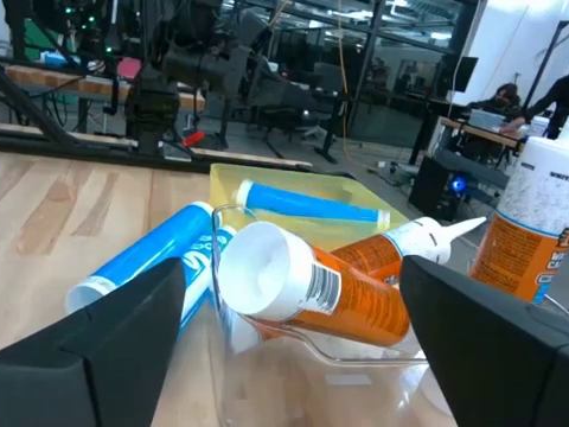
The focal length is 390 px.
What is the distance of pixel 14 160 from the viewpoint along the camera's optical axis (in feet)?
1.962

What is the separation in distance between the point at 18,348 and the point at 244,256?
147mm

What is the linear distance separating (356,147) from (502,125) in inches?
78.61

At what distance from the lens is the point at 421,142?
15.859ft

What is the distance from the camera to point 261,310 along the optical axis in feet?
0.611

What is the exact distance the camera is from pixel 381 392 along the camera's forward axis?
31.8cm

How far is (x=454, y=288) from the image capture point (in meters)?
0.085

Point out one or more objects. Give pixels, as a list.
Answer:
- clear bin [242, 344]

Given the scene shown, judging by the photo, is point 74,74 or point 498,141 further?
point 498,141

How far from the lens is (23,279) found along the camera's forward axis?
1.122 feet

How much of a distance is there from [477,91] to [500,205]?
4.289 metres

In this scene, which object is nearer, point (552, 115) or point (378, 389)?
point (378, 389)

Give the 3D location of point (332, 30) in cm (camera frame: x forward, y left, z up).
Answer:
(449.2, -55.6, 214.2)

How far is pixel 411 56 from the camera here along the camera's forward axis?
4823 mm

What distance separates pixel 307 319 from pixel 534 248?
16.1 cm

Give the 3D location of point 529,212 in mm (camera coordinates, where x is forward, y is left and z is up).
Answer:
(252, -156, 0)

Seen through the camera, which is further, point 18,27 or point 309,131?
point 309,131

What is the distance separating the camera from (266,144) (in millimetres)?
4596
